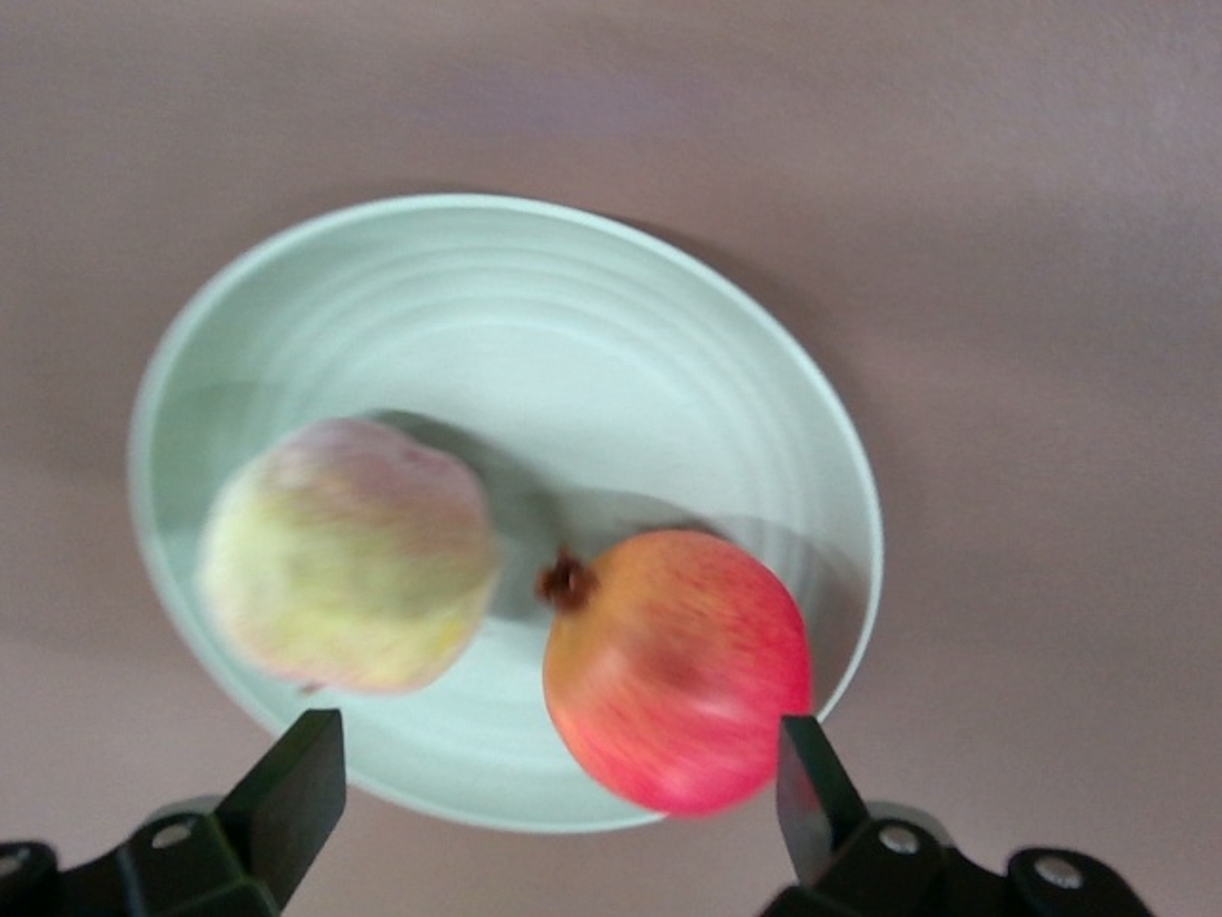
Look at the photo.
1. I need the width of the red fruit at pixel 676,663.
7.4 cm
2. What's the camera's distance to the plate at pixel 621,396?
It's about 21.9 cm away.
